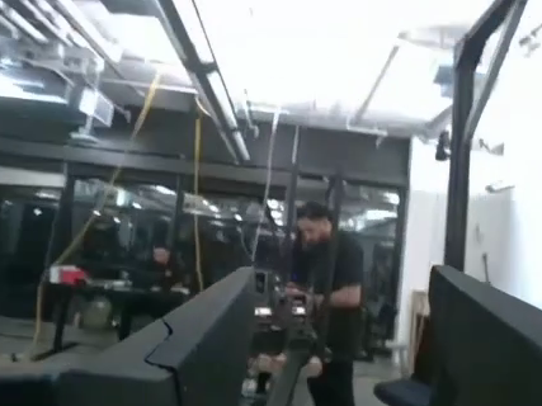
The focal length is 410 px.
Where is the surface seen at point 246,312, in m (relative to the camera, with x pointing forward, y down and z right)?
(0.094, 0.025, -0.005)

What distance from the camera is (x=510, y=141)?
4.058 metres

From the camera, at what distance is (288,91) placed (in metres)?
4.217

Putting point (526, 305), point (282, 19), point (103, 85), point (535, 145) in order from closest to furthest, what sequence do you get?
point (526, 305) < point (282, 19) < point (535, 145) < point (103, 85)

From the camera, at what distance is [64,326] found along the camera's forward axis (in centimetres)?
488.4

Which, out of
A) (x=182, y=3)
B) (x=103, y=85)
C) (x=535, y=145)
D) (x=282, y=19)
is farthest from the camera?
(x=103, y=85)

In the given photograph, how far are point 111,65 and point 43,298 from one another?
2.731m

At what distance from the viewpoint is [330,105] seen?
14.529ft

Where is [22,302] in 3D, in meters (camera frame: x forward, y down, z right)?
(5.018, 1.161, -2.875)

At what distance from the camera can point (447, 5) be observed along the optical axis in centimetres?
263.2

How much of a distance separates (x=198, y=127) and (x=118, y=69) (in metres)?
1.202

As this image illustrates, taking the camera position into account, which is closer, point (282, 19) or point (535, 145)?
point (282, 19)

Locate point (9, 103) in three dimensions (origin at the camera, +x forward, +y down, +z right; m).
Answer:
(5.334, -1.217, -3.180)

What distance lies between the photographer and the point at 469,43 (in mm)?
862

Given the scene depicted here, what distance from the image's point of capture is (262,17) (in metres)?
3.072

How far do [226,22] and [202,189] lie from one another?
96.10 inches

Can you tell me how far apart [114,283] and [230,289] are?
501.9 cm

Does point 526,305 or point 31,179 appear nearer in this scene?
point 526,305

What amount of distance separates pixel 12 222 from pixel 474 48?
5555mm

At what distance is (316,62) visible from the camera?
11.790 feet

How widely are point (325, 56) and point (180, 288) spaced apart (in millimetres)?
3086

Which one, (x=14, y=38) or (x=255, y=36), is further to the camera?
(x=14, y=38)

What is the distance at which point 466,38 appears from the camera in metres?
0.861
